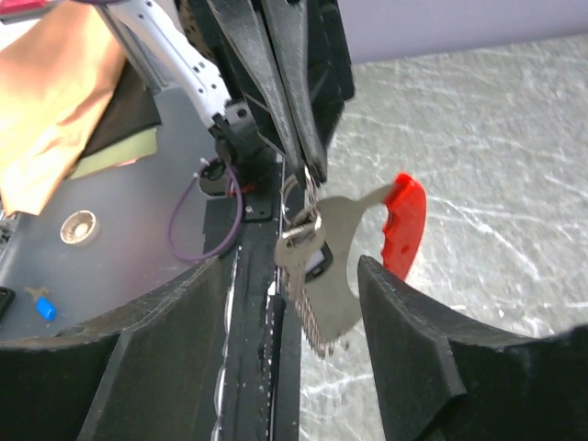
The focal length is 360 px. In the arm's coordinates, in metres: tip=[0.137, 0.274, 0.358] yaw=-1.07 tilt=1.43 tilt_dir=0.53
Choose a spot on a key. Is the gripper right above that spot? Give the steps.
Key: pixel (300, 241)
Spot straight below the gripper: (300, 289)
Gap right in the picture ≈ 0.005 m
Gap up in the picture ≈ 0.012 m
Picture right, in the arm's axes = (cos(yaw), sin(yaw)) = (cos(-1.07), sin(-1.07)) = (0.480, -0.877)
Picture up, in the arm's axes = (-sin(yaw), cos(yaw)) = (0.877, 0.480)
Move = gap right · picture right + gap up · picture up = 0.005 · (0.480, -0.877) + 0.012 · (0.877, 0.480) = (0.013, 0.001) m
Goal = tip + move = (0.137, 0.274) + (0.013, 0.001) = (0.150, 0.275) m
Distance to move = √(0.013² + 0.001²) = 0.013 m
Lined up (within 0.02 m)? 0.013 < 0.02, so yes
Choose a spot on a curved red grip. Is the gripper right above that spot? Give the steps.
Curved red grip: pixel (405, 202)
Spot straight below the gripper: (300, 289)
Gap right in the picture ≈ 0.056 m
Gap up in the picture ≈ 0.047 m
Picture right, in the arm's axes = (cos(yaw), sin(yaw)) = (cos(-1.07), sin(-1.07)) = (0.480, -0.877)
Picture up, in the arm's axes = (-sin(yaw), cos(yaw)) = (0.877, 0.480)
Move = gap right · picture right + gap up · picture up = 0.056 · (0.480, -0.877) + 0.047 · (0.877, 0.480) = (0.068, -0.027) m
Goal = tip + move = (0.137, 0.274) + (0.068, -0.027) = (0.205, 0.247) m
Distance to move = √(0.068² + (-0.027)²) = 0.073 m
Lined up (within 0.02 m)? 0.073 ≥ 0.02, so no
